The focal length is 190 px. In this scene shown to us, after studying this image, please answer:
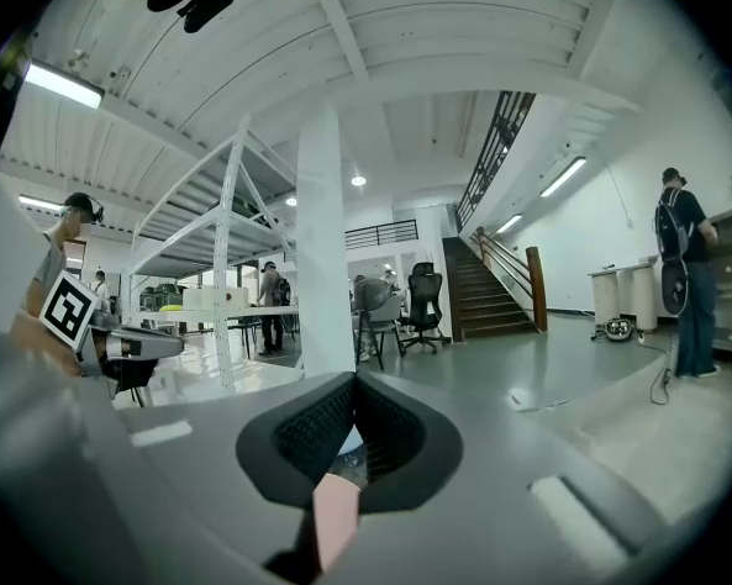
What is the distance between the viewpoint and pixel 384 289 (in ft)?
6.760

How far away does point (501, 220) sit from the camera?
4.024 m

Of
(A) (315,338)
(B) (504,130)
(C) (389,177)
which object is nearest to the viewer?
(A) (315,338)

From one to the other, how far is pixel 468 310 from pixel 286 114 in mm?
3686

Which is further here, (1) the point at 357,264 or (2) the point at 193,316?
(1) the point at 357,264

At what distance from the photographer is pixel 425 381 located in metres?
1.544

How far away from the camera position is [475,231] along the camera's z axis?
456.2 cm

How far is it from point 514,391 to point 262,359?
113.73 inches

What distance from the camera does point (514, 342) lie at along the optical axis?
6.735 feet

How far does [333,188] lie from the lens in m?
1.071

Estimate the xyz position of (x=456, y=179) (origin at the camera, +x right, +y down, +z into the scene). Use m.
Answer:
(3.289, -4.017, 5.686)

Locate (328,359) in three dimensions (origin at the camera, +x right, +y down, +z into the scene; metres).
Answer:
(-0.193, 0.356, 0.948)

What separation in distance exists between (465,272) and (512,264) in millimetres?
1227

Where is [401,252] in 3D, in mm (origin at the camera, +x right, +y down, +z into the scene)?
(1291, -1434, 6535)

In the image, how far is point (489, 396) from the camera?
3.678ft

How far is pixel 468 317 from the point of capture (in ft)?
9.552

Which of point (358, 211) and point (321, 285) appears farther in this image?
point (358, 211)

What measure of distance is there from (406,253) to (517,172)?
4555 millimetres

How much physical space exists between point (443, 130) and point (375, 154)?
2320 mm

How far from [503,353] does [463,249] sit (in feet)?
13.486

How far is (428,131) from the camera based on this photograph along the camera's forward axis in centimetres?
439.6

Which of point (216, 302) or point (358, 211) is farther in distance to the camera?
point (358, 211)

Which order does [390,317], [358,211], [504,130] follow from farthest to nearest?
1. [358,211]
2. [504,130]
3. [390,317]
